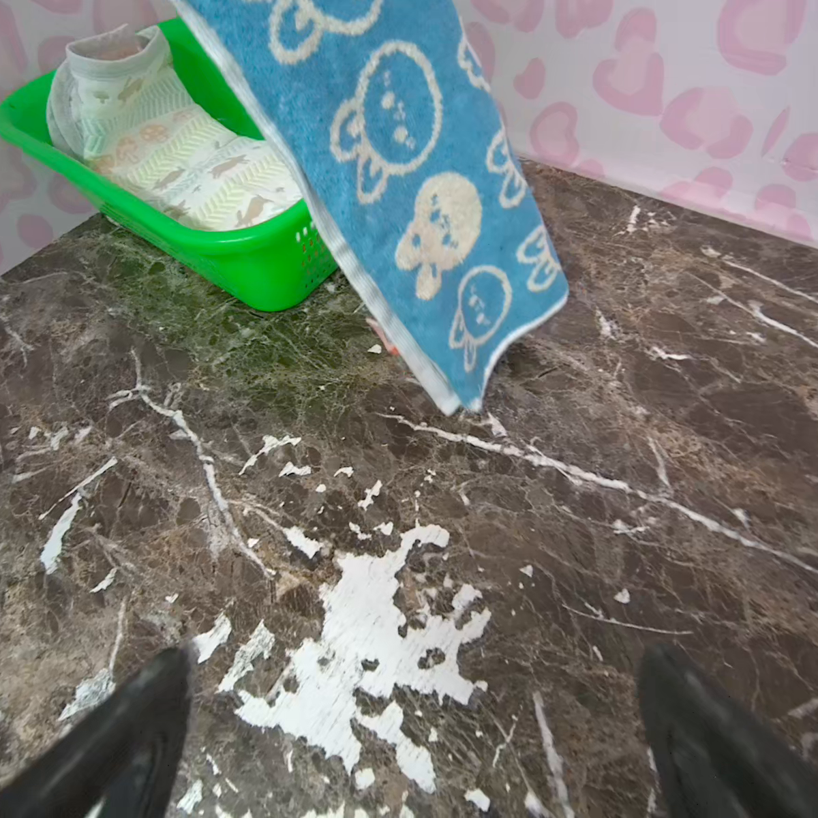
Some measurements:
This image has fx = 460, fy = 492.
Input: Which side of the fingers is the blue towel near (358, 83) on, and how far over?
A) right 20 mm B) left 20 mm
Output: B)
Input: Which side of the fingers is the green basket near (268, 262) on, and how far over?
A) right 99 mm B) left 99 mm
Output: B)
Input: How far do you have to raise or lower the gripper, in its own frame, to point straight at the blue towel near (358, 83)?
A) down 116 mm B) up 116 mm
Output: B)
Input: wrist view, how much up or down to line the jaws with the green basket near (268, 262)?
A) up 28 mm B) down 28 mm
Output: A)
